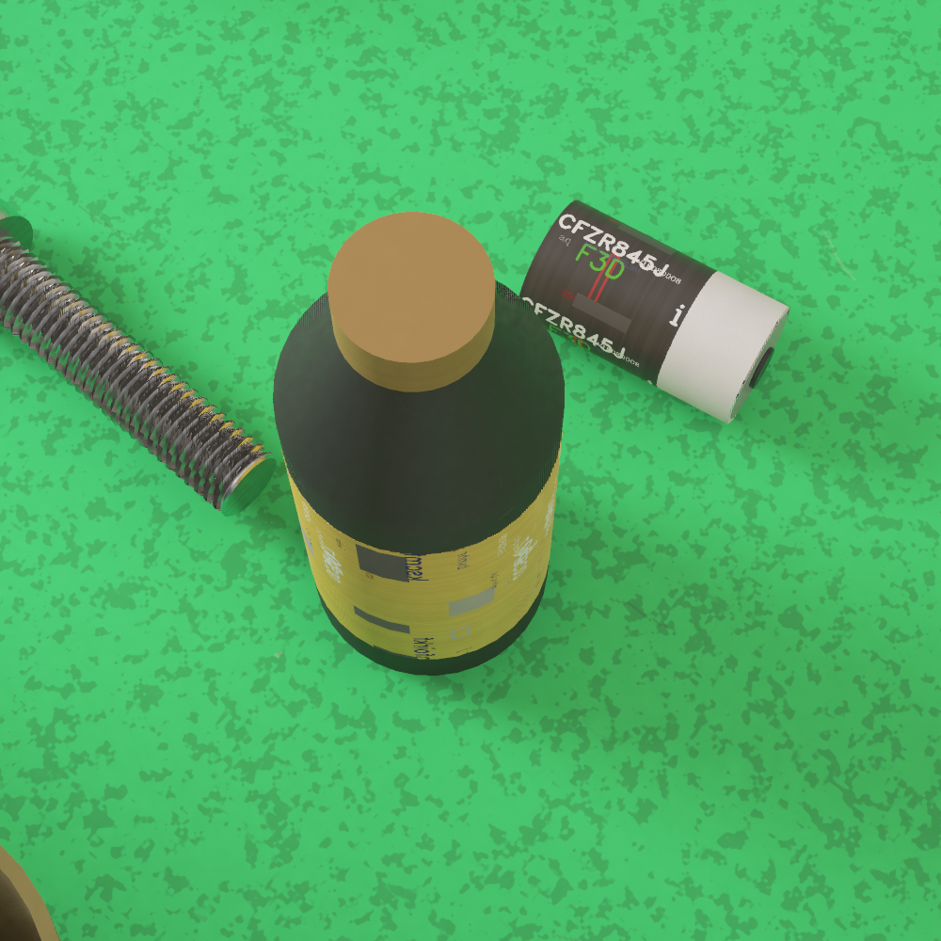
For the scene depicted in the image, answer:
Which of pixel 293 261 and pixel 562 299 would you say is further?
pixel 293 261

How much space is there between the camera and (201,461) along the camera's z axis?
0.489 meters

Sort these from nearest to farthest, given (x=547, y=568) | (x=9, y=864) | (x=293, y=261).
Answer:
(x=9, y=864)
(x=547, y=568)
(x=293, y=261)

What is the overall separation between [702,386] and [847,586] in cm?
6.2

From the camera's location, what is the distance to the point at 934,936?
469 millimetres

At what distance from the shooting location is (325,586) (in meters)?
0.465

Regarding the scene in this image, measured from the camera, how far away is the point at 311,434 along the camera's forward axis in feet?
1.275

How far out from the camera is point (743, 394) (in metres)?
0.503

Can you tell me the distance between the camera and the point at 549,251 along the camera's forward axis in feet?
1.634

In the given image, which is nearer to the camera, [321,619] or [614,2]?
[321,619]

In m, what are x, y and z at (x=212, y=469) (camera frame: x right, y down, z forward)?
(-0.063, 0.000, 0.488)

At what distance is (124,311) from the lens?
528mm

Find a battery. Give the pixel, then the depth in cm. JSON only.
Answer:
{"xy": [653, 311], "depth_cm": 49.3}

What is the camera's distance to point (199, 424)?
0.492 m

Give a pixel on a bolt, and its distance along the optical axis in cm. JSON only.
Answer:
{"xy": [125, 377], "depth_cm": 49.6}

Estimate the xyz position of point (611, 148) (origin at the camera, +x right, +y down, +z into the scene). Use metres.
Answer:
(0.038, -0.088, 0.545)

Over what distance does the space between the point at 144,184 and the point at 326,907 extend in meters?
0.200

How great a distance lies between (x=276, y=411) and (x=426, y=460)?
37mm

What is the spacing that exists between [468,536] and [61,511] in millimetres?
148
